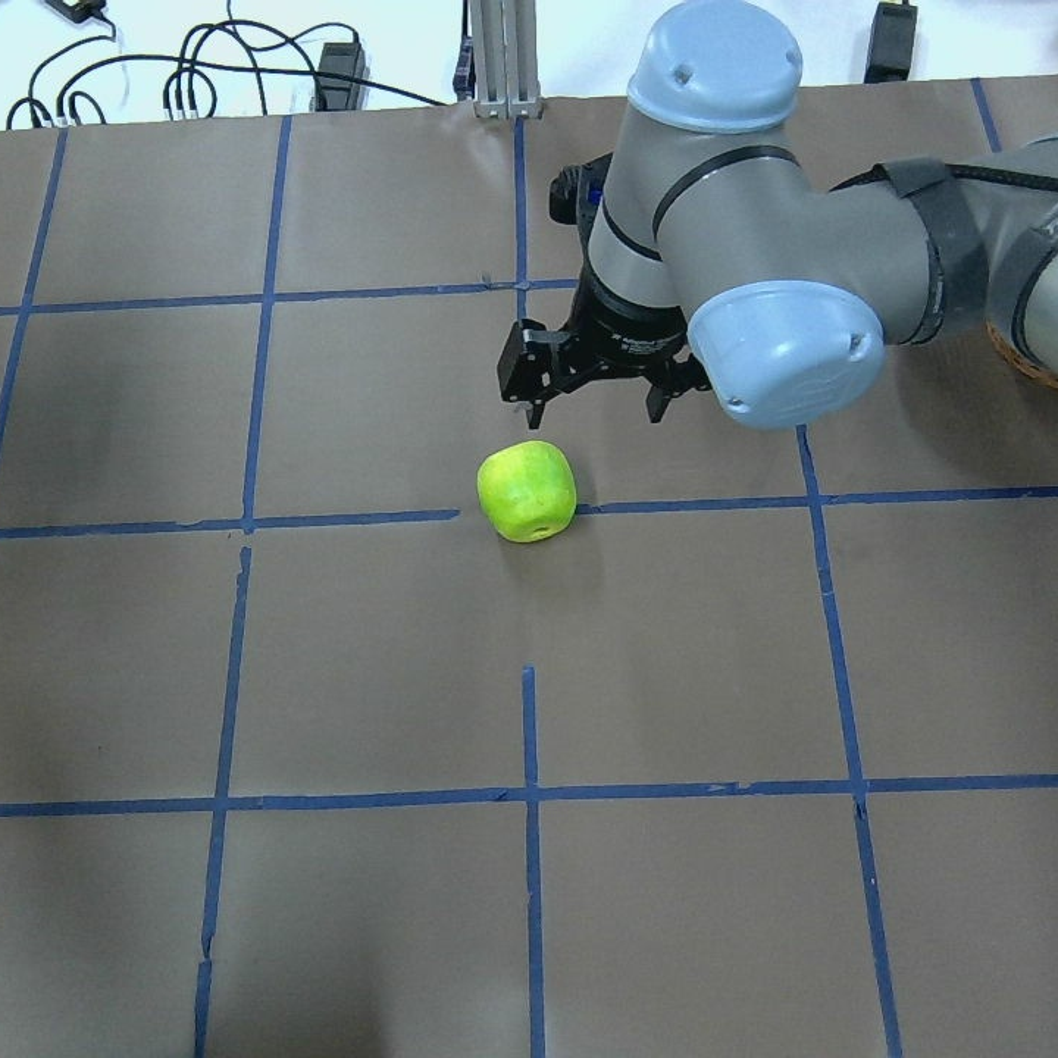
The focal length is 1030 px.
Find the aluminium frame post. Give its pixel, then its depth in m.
(503, 33), 0.975 m
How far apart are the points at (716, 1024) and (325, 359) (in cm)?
64.1
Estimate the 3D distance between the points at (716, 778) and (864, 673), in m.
0.15
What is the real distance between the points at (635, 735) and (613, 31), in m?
0.86
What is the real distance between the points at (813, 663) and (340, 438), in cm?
44.9
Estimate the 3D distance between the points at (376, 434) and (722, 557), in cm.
32.3
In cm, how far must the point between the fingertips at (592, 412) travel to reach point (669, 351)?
13.0
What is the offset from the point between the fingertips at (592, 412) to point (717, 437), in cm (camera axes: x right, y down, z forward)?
12.2, 0.6, 14.3
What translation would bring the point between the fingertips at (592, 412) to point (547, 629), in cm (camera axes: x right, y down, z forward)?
-3.0, 16.9, 7.9
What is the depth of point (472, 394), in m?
0.94
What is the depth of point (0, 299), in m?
1.01
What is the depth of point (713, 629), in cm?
83.3
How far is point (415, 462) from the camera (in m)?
0.91
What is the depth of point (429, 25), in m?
1.24
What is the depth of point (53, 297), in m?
1.00
